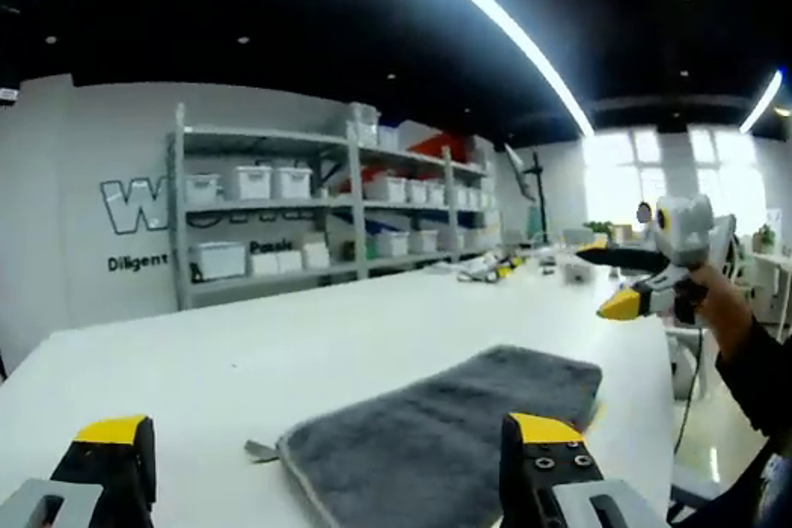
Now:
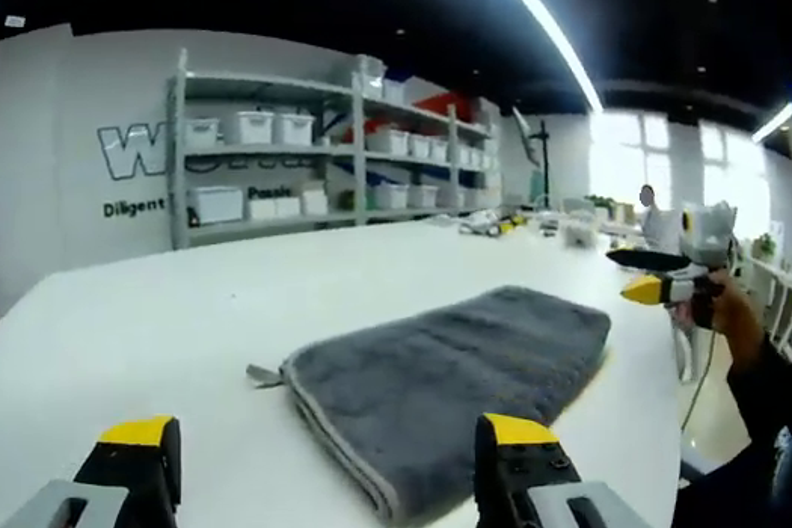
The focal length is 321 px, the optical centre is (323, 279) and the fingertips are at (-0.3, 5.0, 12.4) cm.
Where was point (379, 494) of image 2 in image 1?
out of view
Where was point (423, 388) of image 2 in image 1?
[406, 465]
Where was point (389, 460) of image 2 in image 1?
out of view
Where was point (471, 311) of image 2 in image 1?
[460, 378]
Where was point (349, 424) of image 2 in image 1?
[337, 500]
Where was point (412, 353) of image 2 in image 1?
[399, 428]
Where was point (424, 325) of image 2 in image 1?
[413, 396]
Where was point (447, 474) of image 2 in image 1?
out of view
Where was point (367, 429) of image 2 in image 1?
[353, 505]
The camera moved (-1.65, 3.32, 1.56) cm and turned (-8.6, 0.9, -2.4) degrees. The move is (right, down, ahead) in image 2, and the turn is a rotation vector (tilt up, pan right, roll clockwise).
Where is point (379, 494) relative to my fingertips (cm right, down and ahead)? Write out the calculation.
Same point in image 1: out of view, so can't triangulate
Depth by eye ≈ 13.6 cm
Right of the camera ≈ 2.9 cm
Down from the camera ≈ 11.0 cm
From the fingertips = (right, down, depth) − fingertips = (2.9, 11.0, 13.6) − (-0.3, 5.0, 12.4) = (3.2, 6.0, 1.2) cm
Would the fingertips close on that exact spot? no
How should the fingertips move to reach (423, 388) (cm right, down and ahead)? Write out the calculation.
Same point in image 1: (406, 465)
Lens distortion: too large to triangulate
Depth by eye ≈ 21.6 cm
Right of the camera ≈ 7.2 cm
Down from the camera ≈ 7.9 cm
From the fingertips = (right, down, depth) − fingertips = (7.2, 7.9, 21.6) − (-0.3, 5.0, 12.4) = (7.5, 2.9, 9.2) cm
Would the fingertips close on that exact spot? no
